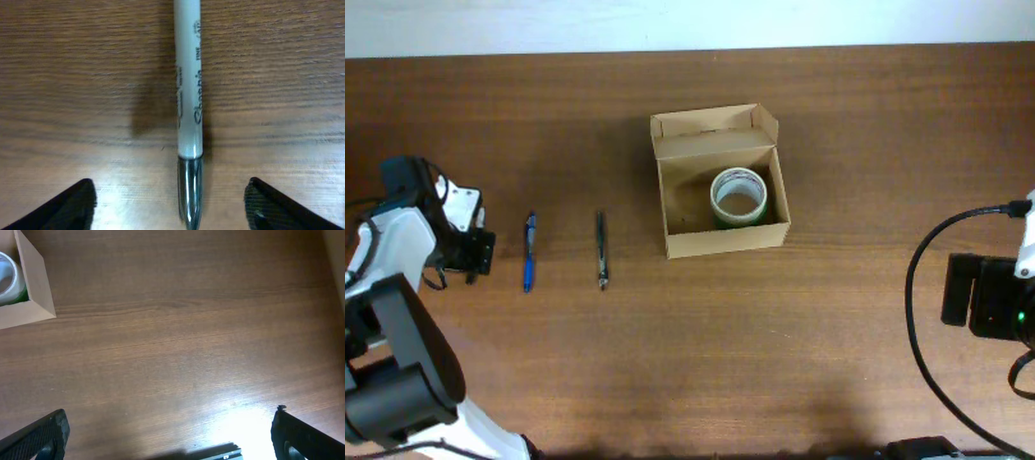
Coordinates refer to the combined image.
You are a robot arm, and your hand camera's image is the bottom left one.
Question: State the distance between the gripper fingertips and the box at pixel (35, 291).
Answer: Distance from the claw tips to the box at pixel (35, 291) is estimated at 36.9 centimetres.

